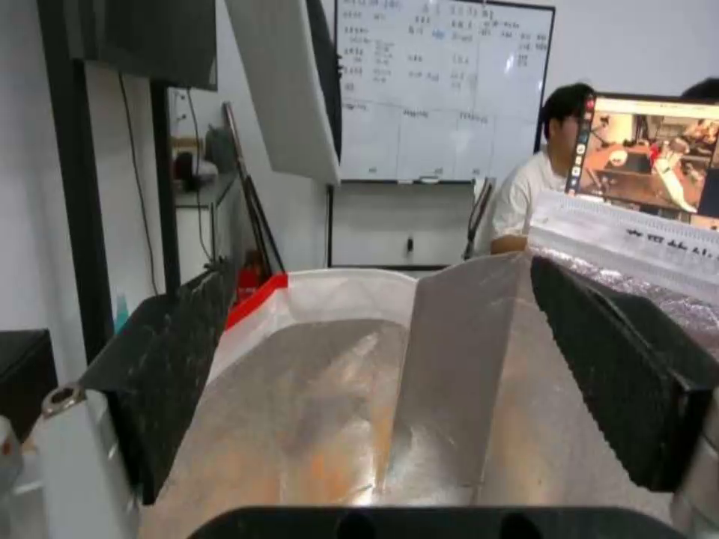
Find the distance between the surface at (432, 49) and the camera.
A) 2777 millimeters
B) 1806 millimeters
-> A
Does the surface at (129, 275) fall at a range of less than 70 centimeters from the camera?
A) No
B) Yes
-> A
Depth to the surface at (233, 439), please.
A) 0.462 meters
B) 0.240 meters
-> B
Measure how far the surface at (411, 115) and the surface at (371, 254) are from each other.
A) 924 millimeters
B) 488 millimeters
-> A
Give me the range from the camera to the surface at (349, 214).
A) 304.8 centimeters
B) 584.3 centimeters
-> A
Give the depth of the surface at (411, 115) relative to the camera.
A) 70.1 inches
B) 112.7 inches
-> B
